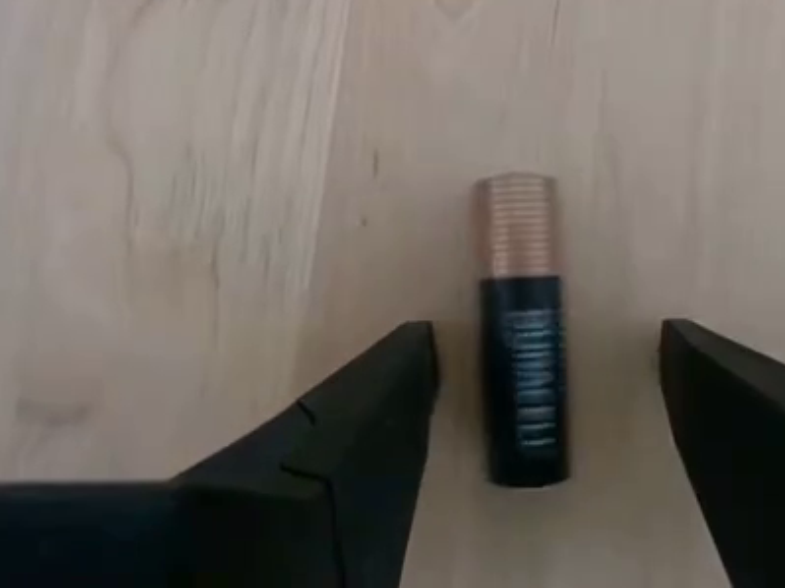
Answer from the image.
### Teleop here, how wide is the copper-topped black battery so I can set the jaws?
0.5 inches.

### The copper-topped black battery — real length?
1.9 inches.

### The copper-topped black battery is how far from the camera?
3.9 inches.

